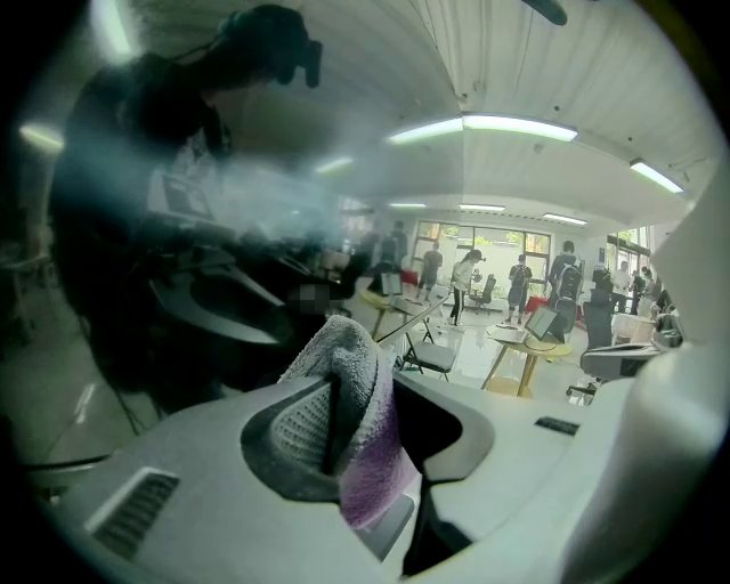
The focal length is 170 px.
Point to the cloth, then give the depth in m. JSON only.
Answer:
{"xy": [351, 371], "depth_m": 0.092}

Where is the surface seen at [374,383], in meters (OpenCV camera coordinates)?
(0.007, 0.053, 0.090)

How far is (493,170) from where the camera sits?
2.265 m

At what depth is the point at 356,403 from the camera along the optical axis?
0.269 feet

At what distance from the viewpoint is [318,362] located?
10.0 cm

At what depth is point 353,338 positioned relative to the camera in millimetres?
106

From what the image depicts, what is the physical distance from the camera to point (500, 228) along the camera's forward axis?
4.502 metres

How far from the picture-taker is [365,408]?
3.15 inches

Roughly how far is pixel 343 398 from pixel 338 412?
0.012 metres

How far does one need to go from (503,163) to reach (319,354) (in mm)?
3701

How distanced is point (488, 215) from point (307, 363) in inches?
257.96

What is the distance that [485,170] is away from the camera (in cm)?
233.5

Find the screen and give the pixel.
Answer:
(186,197)

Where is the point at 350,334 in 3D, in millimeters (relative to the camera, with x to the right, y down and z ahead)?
(-8, 29, 107)

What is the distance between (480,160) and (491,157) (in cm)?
17.7

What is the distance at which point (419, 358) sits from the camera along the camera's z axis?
1.298m
